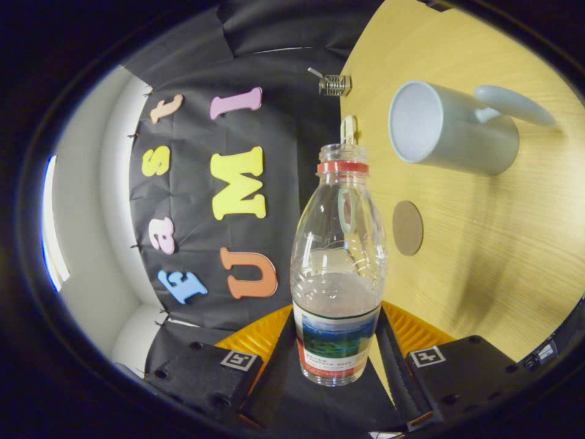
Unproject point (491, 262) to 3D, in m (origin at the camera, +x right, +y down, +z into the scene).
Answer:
(0.210, 0.052, 0.129)

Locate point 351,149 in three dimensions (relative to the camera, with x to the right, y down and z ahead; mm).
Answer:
(31, -46, 102)

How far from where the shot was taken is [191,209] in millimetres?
958

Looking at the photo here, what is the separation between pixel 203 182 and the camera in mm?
916

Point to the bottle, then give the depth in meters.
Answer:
[336, 267], 0.096 meters

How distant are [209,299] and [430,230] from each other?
1.19m

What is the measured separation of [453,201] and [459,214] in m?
0.02

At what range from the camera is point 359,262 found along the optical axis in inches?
3.73

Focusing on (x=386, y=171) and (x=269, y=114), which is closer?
(x=386, y=171)

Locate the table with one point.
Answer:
(516,243)

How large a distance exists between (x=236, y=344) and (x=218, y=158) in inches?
37.44

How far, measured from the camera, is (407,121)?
4.99 inches

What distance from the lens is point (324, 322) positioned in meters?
0.10

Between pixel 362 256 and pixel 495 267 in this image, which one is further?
pixel 495 267

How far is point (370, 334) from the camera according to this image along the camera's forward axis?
0.329 ft

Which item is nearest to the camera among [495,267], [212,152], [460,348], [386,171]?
[460,348]

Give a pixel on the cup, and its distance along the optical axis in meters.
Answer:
(452, 127), 0.088 meters

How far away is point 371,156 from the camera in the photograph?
1.543 feet

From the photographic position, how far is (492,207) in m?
0.13

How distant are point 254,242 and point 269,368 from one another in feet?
2.81

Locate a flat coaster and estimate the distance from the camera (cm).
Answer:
[408,228], 31.8 cm
